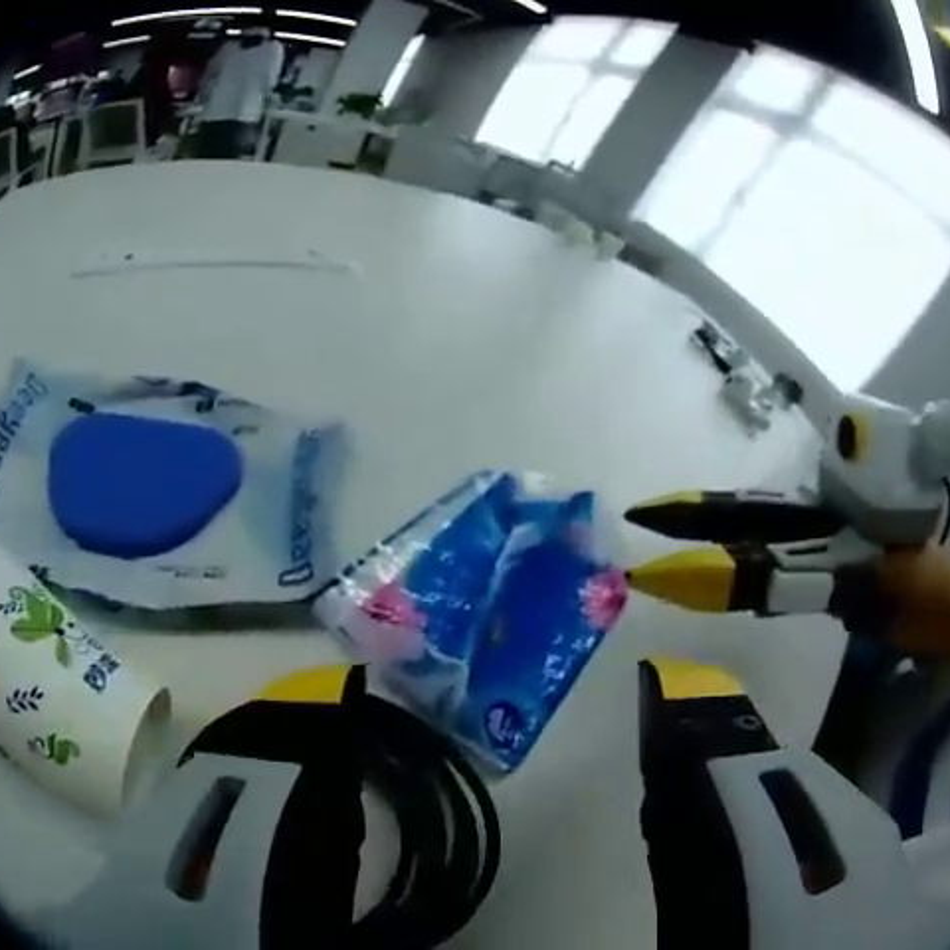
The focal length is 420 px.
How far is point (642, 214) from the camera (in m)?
2.178
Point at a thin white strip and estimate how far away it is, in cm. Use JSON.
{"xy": [212, 262], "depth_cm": 27.9}
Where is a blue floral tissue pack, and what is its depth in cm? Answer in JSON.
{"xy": [489, 604], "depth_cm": 16.2}
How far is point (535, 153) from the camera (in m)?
2.725
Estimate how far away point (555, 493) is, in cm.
26.8
